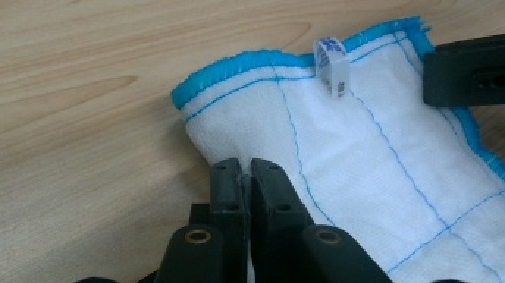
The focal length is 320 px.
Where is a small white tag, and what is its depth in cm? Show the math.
Position in the image: (329, 56)
Edges: (331, 37), (331, 96)
Size in pixels = 96 - 37 = 59 px
Actual size ≈ 2.2 cm
Depth = focal length × actual size / size in pixels = 320 × 2.2 / 59 = 11.9 cm
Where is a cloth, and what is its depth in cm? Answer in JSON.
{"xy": [398, 179], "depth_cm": 12.2}
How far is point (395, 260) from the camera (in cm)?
10.4
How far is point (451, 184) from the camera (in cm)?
12.8
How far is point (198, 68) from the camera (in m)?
0.140
